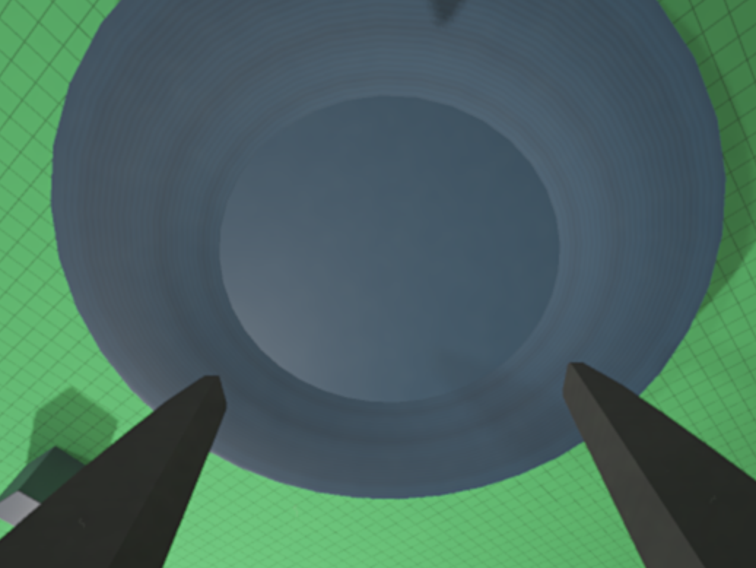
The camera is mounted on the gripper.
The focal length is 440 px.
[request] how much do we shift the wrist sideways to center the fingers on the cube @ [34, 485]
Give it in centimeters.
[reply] About 17.0cm left.
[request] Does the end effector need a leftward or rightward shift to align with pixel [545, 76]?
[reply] Confirmed: right.
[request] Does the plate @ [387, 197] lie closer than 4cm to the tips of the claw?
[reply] nope
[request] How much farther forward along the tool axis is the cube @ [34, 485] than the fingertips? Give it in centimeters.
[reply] Approximately 4.4cm.
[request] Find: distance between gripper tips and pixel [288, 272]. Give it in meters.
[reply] The gap is 0.071m.
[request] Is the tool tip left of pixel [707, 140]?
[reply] yep
